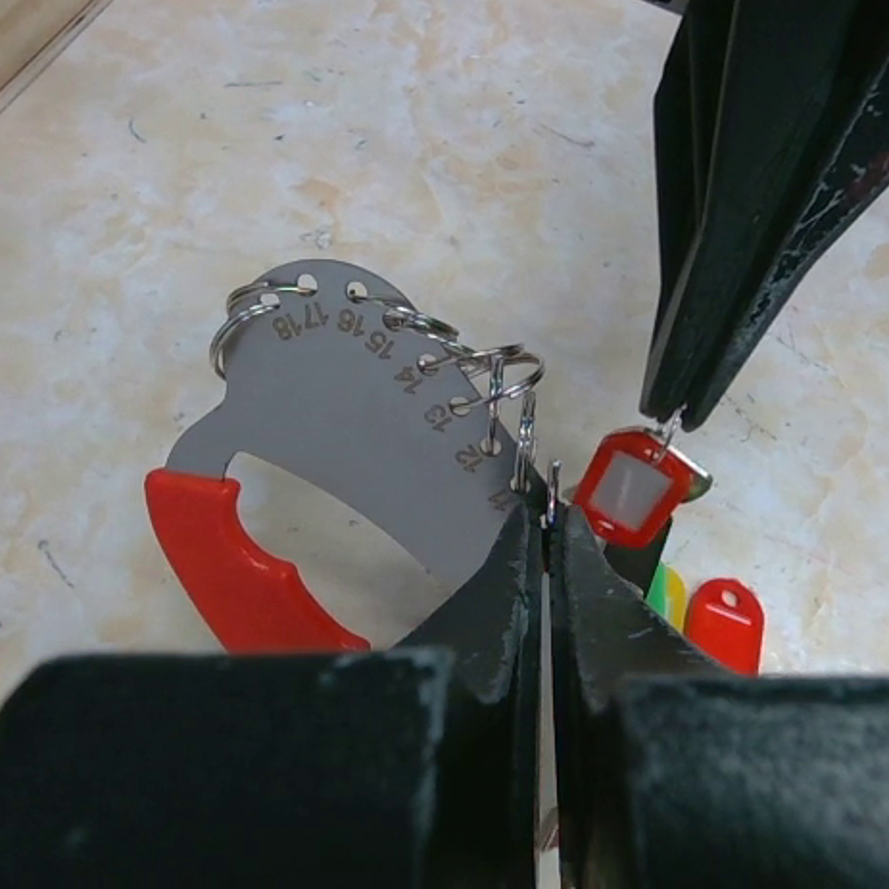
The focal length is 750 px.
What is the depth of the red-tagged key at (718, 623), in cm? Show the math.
Real size ≈ 2.3 cm
Opposite edges: (685, 620), (763, 629)
Size in pixels = sqrt((763 - 685)^2 + (629 - 620)^2) = 79 px
Distance = focal length * real size / size in pixels = 750 * 2.3 / 79 = 21.8 cm
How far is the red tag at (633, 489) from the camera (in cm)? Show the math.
Real size ≈ 2.1 cm
Opposite edges: (593, 456), (667, 517)
Size in pixels = sqrt((667 - 593)^2 + (517 - 456)^2) = 96 px
Distance = focal length * real size / size in pixels = 750 * 2.1 / 96 = 16.4 cm
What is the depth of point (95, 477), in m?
0.228
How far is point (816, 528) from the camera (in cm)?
24.6
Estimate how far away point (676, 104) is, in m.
0.157
